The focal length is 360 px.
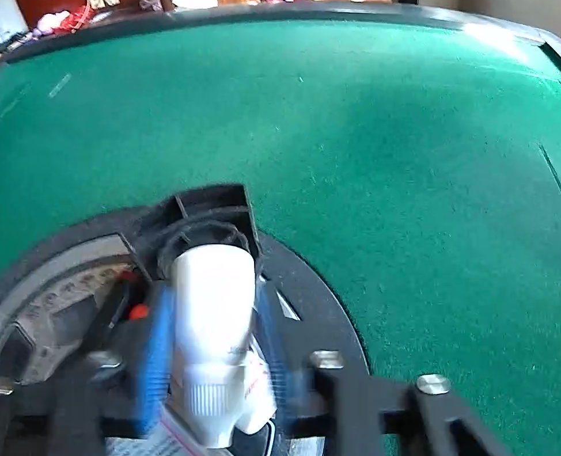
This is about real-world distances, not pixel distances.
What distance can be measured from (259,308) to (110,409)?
56mm

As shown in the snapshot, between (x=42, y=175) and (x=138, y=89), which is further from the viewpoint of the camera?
(x=138, y=89)

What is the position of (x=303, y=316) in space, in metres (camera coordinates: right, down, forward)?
(0.011, 0.039, 0.154)

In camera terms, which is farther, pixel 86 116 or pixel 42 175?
pixel 86 116

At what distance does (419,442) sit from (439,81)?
27.9 cm

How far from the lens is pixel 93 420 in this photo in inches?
2.20

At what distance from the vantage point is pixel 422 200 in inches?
7.53

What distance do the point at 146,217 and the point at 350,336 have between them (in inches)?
4.14

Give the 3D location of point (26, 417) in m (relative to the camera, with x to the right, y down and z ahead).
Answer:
(-0.053, 0.044, 0.055)

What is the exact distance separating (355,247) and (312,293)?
0.033m

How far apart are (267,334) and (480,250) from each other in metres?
0.135

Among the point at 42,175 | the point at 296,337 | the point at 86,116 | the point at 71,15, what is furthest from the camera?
the point at 71,15

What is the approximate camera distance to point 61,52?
1.222 ft

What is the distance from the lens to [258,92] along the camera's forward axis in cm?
26.0

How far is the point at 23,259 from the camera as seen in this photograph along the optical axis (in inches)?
6.98

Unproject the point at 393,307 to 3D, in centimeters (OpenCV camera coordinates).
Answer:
(5.3, 3.6, 15.7)

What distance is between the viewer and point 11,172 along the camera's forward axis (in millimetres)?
229

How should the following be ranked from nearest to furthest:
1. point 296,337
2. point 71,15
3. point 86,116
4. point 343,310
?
point 296,337
point 343,310
point 86,116
point 71,15

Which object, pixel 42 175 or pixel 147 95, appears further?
pixel 147 95

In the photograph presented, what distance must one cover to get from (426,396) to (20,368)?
0.594 feet

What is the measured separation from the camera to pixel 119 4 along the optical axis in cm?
157.0

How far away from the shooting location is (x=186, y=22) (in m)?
0.359

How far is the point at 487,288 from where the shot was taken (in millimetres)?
157
